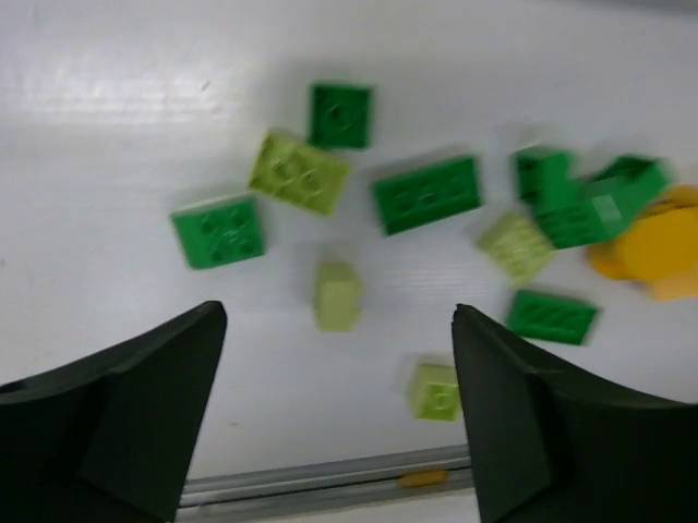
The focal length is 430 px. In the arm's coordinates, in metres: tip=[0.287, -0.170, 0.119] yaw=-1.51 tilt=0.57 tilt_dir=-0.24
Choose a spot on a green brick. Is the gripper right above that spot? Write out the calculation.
Green brick: pixel (295, 173)
Where the gripper would land: (304, 231)
Offset right in the picture ≈ -0.006 m
Offset up in the picture ≈ 0.036 m
Picture right, in the arm's axes = (cos(yaw), sin(yaw)) = (cos(-1.51), sin(-1.51)) = (0.061, -0.998)
Picture up, in the arm's axes = (-sin(yaw), cos(yaw)) = (0.998, 0.061)
Move = offset right * picture right + offset up * picture up = -0.006 * (0.061, -0.998) + 0.036 * (0.998, 0.061) = (0.036, 0.008) m
Target = tip + move = (0.287, -0.170) + (0.036, 0.008) = (0.323, -0.162) m
Length of the move = sqrt(0.036^2 + 0.008^2) = 0.037 m
Lined up (within 0.02 m)? 0.037 >= 0.02, so no
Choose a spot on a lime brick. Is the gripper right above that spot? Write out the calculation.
Lime brick: pixel (434, 397)
Where the gripper would land: (304, 231)
Offset right in the picture ≈ 0.081 m
Offset up in the picture ≈ -0.114 m
Picture right, in the arm's axes = (cos(yaw), sin(yaw)) = (cos(-1.51), sin(-1.51)) = (0.061, -0.998)
Picture up, in the arm's axes = (-sin(yaw), cos(yaw)) = (0.998, 0.061)
Move = offset right * picture right + offset up * picture up = 0.081 * (0.061, -0.998) + (-0.114) * (0.998, 0.061) = (-0.109, -0.088) m
Target = tip + move = (0.287, -0.170) + (-0.109, -0.088) = (0.178, -0.258) m
Length of the move = sqrt((-0.109)^2 + (-0.088)^2) = 0.140 m
Lined up (within 0.02 m)? 0.140 >= 0.02, so no
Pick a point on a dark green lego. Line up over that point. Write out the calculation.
Dark green lego: pixel (428, 195)
Where the gripper would land: (304, 231)
Offset right in the picture ≈ 0.069 m
Offset up in the picture ≈ 0.021 m
Picture right, in the arm's axes = (cos(yaw), sin(yaw)) = (cos(-1.51), sin(-1.51)) = (0.061, -0.998)
Picture up, in the arm's axes = (-sin(yaw), cos(yaw)) = (0.998, 0.061)
Move = offset right * picture right + offset up * picture up = 0.069 * (0.061, -0.998) + 0.021 * (0.998, 0.061) = (0.025, -0.068) m
Target = tip + move = (0.287, -0.170) + (0.025, -0.068) = (0.312, -0.238) m
Length of the move = sqrt(0.025^2 + (-0.068)^2) = 0.072 m
Lined up before moving (within 0.02 m)? 0.072 >= 0.02, so no
